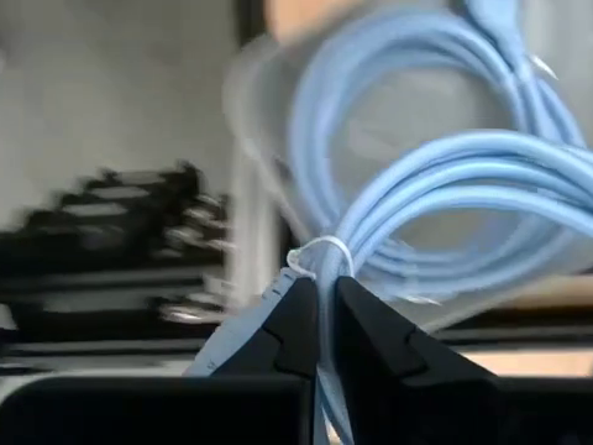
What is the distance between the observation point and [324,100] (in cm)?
18.2

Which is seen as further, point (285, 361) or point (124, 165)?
point (124, 165)

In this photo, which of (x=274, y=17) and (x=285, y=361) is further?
(x=274, y=17)

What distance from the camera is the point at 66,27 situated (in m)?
0.89

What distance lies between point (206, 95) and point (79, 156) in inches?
14.93

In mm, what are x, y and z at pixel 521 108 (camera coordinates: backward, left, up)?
(-190, -105, 53)

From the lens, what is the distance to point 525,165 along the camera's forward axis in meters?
0.12

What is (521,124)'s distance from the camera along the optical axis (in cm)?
19.1

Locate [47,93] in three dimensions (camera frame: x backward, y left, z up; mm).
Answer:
(-951, 610, 316)

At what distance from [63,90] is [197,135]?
34.3cm

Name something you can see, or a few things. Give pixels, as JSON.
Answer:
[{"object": "light-blue cable coil", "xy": [466, 186]}]

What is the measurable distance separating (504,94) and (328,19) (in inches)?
3.71

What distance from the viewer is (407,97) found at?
205mm

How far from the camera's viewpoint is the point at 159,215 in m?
0.30

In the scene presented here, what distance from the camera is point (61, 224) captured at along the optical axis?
31.0 centimetres

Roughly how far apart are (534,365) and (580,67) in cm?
19.2

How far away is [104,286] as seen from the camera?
261 mm
